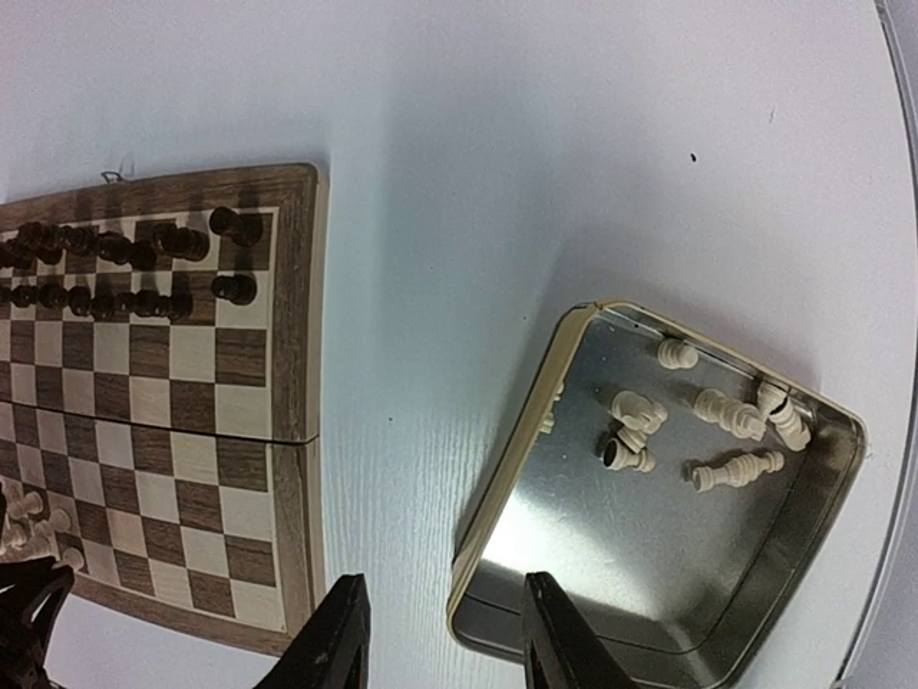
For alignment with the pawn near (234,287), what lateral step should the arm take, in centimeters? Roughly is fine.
For the pawn near (234,287): 10 cm left.

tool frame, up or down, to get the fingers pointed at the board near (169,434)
It's down in the gripper's frame.

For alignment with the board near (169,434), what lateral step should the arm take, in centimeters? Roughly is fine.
For the board near (169,434): 15 cm left.

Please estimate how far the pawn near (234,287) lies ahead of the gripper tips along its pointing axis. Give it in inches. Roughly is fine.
Close to 6 in.

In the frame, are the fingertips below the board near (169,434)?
Yes.

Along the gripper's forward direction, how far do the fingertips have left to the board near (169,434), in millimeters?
139 mm forward.

